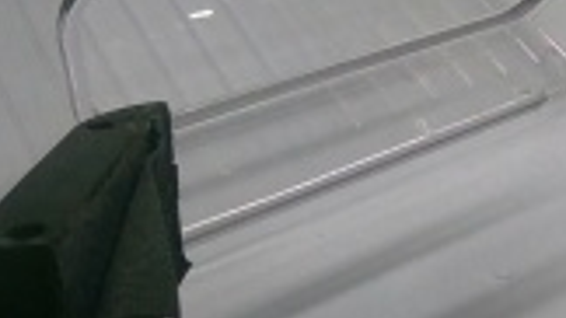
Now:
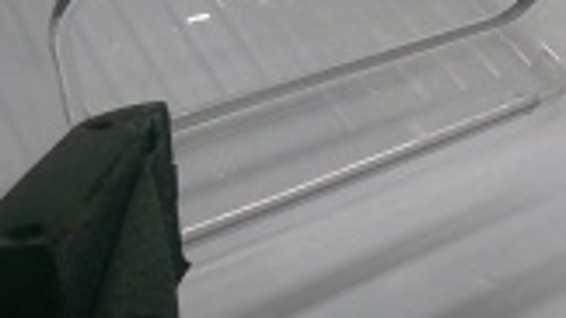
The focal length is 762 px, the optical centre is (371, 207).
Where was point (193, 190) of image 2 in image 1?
[197, 187]
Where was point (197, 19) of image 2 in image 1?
[200, 15]
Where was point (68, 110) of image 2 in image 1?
[75, 105]
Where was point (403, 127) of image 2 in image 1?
[409, 124]
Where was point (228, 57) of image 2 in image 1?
[234, 53]
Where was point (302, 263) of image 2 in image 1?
[307, 260]
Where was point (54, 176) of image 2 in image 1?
on the gripper
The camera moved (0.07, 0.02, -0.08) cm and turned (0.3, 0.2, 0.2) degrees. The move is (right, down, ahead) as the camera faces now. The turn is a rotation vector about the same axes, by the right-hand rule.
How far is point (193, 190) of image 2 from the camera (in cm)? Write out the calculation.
In image 1: (197, 187)
Lens distortion: small
With the camera's turn undone = (197, 187) rotated by (-0.3, -0.2, -0.2) degrees = (194, 192)
Disparity in y = 192 - 190 = 2 px, too small to triangulate
Depth by eye ≈ 15.3 cm
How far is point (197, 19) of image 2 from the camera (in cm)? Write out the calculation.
In image 1: (200, 15)
Lens distortion: small
With the camera's turn undone = (200, 15) rotated by (-0.3, -0.2, -0.2) degrees = (197, 20)
Disparity in y = 20 - 19 = 1 px, too small to triangulate
Depth by eye ≈ 17.9 cm
